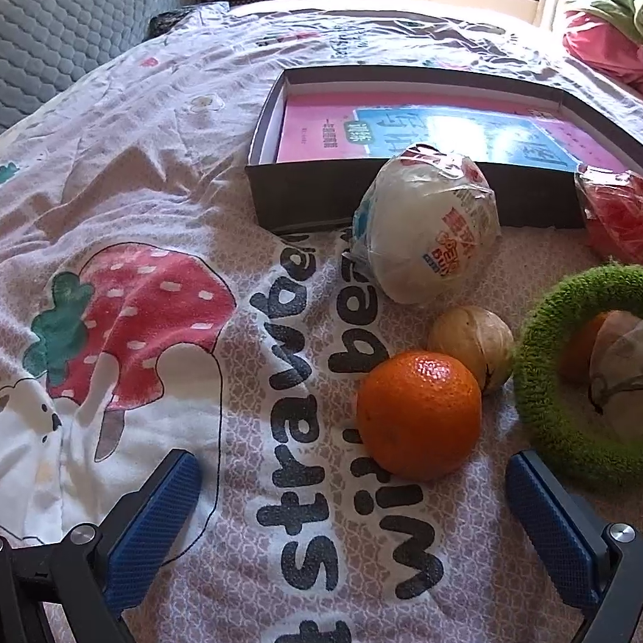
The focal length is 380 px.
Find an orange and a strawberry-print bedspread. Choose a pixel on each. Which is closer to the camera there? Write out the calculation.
Orange: pixel (418, 405), depth: about 10.2 cm
Strawberry-print bedspread: pixel (103, 305), depth: about 14.0 cm
Compare the depths: 10.2 < 14.0
Answer: orange
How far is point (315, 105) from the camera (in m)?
0.283
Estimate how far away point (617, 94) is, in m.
0.407
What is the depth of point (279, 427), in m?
0.120
